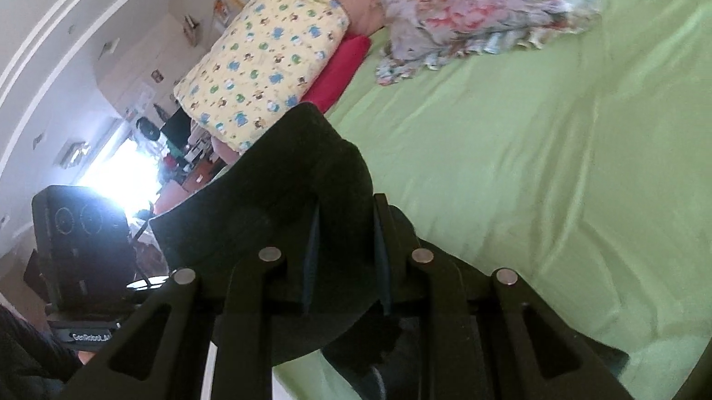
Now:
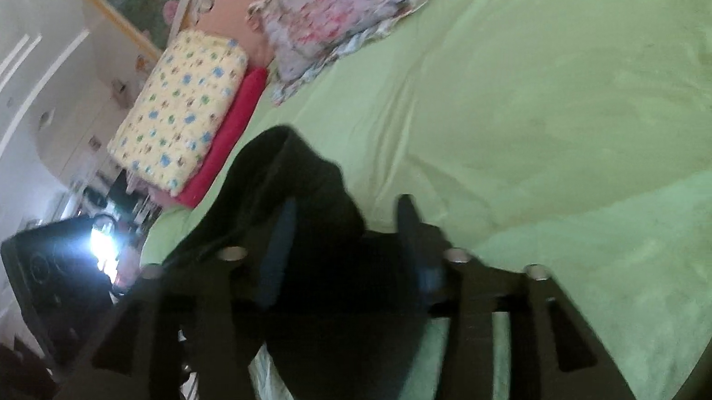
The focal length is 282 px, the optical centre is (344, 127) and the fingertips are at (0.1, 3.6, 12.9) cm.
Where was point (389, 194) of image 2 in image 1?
[557, 264]
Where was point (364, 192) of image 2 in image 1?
[522, 249]
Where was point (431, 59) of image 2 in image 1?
[604, 105]
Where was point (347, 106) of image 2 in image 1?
[493, 121]
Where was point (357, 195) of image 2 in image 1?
[510, 250]
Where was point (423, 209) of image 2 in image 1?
[597, 299]
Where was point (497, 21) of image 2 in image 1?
[678, 93]
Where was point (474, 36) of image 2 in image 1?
[655, 101]
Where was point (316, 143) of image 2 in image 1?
[446, 153]
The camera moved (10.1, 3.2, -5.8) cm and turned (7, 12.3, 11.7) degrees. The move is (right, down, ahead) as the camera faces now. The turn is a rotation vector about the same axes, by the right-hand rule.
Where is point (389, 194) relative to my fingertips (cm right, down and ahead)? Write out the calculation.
In image 1: (557, 264)
Lens distortion: too large to triangulate
Estimated depth ≈ 21.6 cm
Right of the camera = (x - centre x) * depth / focal length = (389 - 344) * 21.6 / 282 = 3.4 cm
Down from the camera = (y - centre y) * depth / focal length = (194 - 127) * 21.6 / 282 = 5.1 cm
From the fingertips = (right, down, depth) - fingertips = (3.4, 5.1, 21.6) - (0.1, 3.6, 12.9) = (3.3, 1.5, 8.7) cm
Between the fingers? no
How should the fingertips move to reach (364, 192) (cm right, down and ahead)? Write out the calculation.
In image 1: (522, 249)
Lens distortion: too large to triangulate
Estimated depth ≈ 24.9 cm
Right of the camera ≈ 1.8 cm
Down from the camera ≈ 5.9 cm
From the fingertips = (right, down, depth) - fingertips = (1.8, 5.9, 24.9) - (0.1, 3.6, 12.9) = (1.7, 2.3, 12.0) cm
Between the fingers? no
